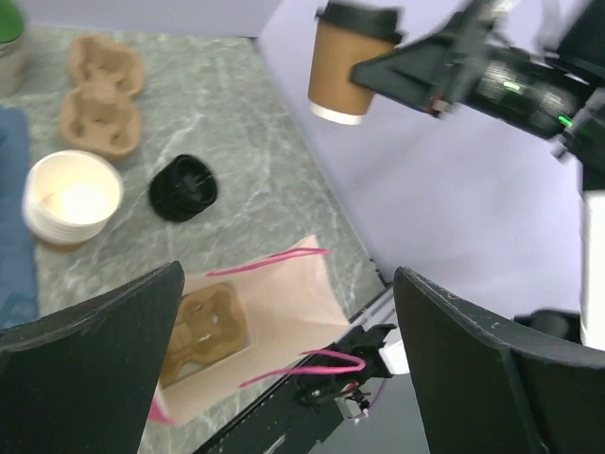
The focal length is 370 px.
Which way the cup moves to reach the pink-lined paper bag @ [293, 311], left or right in the image: right.
Sliding the pink-lined paper bag @ [293, 311] over to the cup would move it in the image in this vertical direction: up.
